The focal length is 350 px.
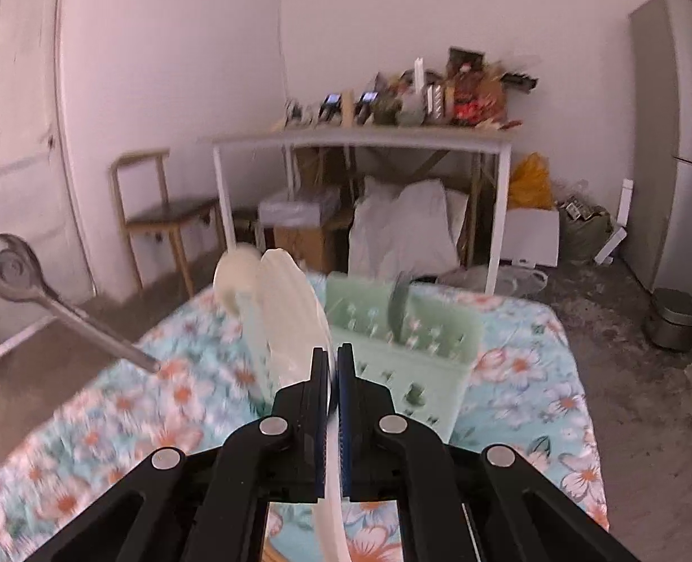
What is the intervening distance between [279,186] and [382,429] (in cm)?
268.0

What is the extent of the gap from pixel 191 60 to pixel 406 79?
130.9cm

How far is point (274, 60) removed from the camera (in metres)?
2.235

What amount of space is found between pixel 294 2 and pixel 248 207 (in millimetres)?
1699

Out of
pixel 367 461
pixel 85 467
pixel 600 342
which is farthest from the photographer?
pixel 600 342

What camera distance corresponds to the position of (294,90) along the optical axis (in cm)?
237.8

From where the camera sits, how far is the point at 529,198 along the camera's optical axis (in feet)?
5.386

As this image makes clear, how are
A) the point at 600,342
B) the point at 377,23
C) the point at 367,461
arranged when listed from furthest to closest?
1. the point at 377,23
2. the point at 600,342
3. the point at 367,461

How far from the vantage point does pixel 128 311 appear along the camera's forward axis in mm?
1450

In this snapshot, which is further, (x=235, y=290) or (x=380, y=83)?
(x=380, y=83)

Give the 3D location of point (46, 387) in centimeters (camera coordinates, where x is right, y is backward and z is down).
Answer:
(-117.7, -94.2, 43.3)

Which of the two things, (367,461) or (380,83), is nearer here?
(367,461)

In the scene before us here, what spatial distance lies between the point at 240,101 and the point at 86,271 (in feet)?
4.874

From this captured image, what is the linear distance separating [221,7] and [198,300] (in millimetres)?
2232

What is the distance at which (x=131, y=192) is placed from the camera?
4.955 ft

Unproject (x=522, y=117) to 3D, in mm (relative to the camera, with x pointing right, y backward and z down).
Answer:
(1101, -1768, -992)

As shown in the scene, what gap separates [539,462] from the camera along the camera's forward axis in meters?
0.250

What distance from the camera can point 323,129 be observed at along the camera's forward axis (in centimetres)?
108.5

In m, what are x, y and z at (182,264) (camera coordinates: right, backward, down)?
(-0.715, -1.401, -0.071)

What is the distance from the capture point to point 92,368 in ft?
3.523

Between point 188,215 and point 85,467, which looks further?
point 188,215

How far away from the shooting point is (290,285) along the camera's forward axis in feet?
0.455

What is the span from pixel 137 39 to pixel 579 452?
7.370ft
